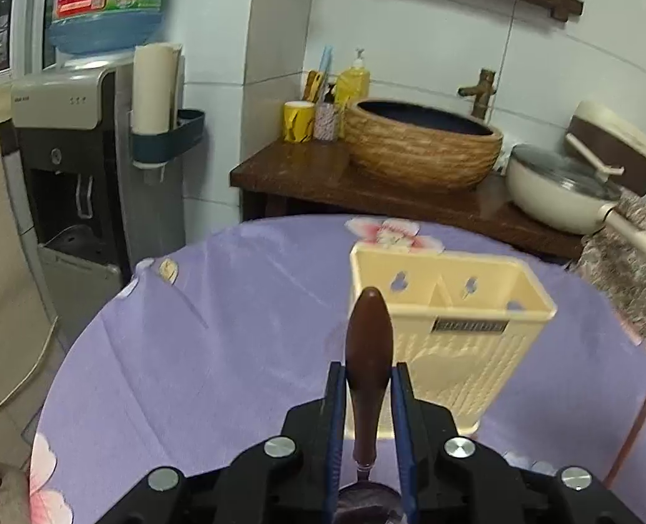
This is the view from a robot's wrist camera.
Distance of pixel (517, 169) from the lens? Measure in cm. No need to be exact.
From the viewpoint of this photo, pixel (517, 169) is 72 centimeters away.

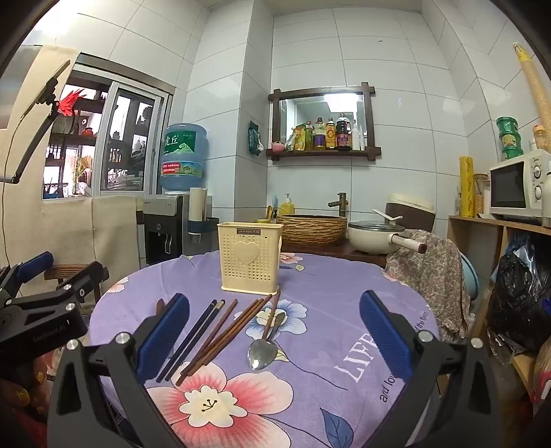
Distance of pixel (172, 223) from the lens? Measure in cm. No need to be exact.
From the viewpoint of this photo, pixel (172, 223) is 97 centimeters away.

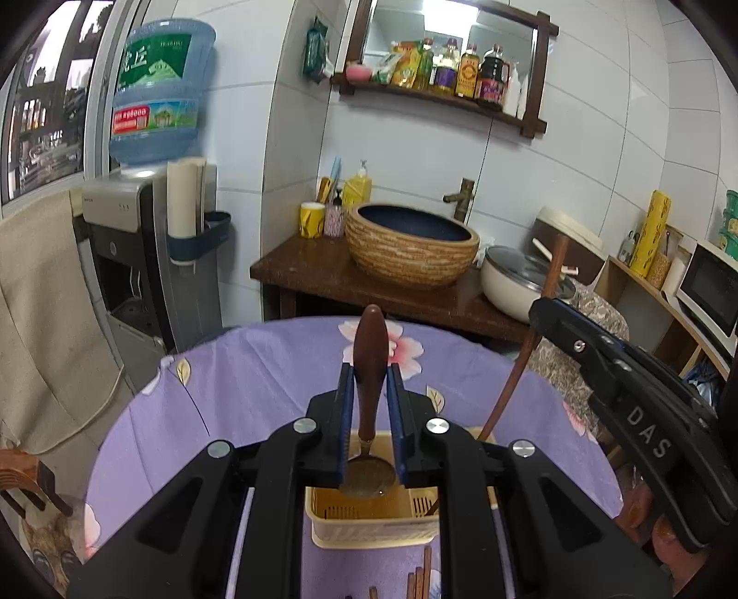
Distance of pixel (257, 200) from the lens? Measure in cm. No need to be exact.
From the viewpoint of this photo, pixel (257, 200) is 67 centimeters away.

